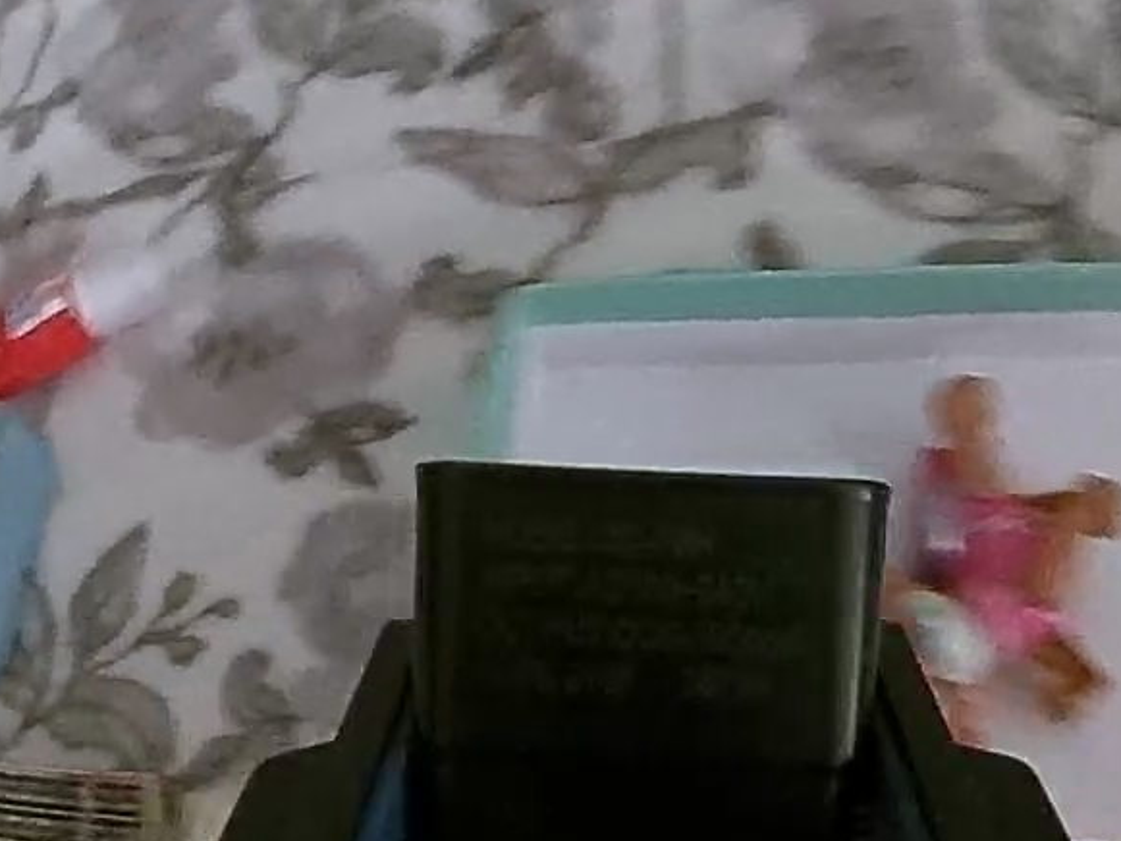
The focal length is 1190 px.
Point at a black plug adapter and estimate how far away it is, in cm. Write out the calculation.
Pixel: (645, 656)
Edges: (417, 740), (856, 760)
Apparent span = √((856 − 417)² + (760 − 740)²) = 439 px
Physical span ≈ 3.7 cm
Distance = focal length × physical span / apparent span = 1190 × 3.7 / 439 = 10.0 cm
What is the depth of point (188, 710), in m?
0.24
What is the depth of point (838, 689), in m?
0.09
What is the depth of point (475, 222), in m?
0.29
